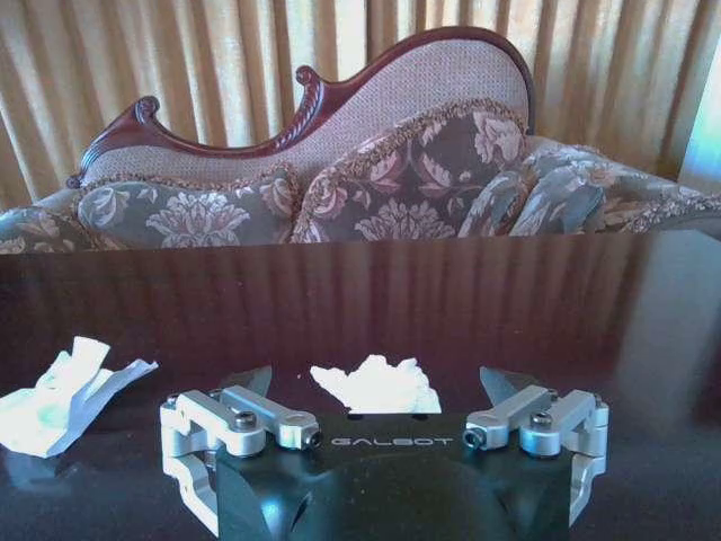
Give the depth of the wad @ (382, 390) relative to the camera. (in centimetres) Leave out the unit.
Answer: 24.6
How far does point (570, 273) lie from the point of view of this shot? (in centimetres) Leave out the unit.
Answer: 42.4
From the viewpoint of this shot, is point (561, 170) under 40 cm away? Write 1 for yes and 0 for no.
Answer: 0
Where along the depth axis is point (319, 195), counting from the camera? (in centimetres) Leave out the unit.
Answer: 138.0
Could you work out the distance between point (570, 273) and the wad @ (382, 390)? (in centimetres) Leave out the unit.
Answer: 27.0
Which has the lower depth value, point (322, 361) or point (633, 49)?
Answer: point (322, 361)
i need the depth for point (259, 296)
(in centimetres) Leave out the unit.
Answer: 39.6
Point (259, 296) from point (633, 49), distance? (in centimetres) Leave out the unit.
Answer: 237.4
